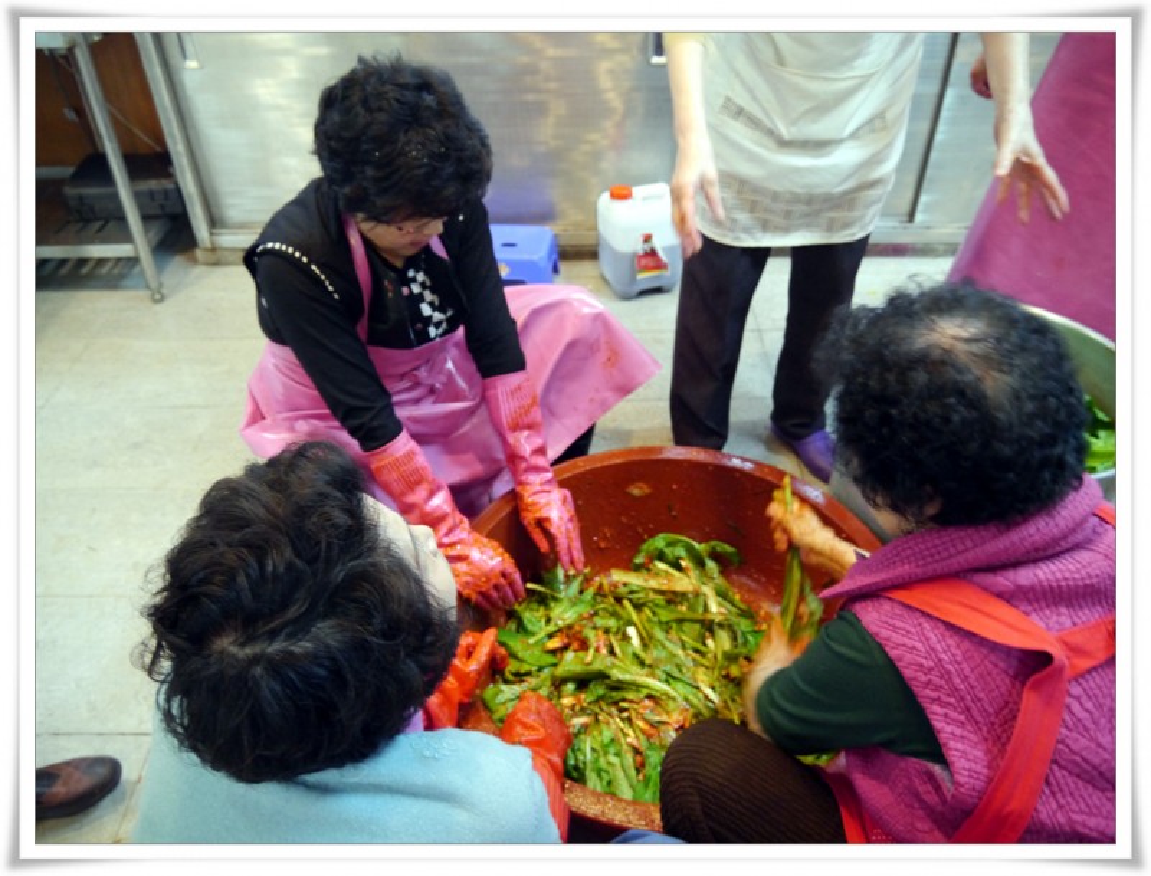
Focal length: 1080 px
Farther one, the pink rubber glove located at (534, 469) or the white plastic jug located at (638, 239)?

The white plastic jug, I'd say.

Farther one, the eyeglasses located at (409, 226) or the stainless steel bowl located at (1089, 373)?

The stainless steel bowl, I'd say.

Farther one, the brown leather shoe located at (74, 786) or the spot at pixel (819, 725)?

The brown leather shoe located at (74, 786), I'd say.

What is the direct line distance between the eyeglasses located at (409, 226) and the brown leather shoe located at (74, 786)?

Roughly 106.1 centimetres in a straight line.

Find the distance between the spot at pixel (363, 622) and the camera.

Maybe 114.9 centimetres.

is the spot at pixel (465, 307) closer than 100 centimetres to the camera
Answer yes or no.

no

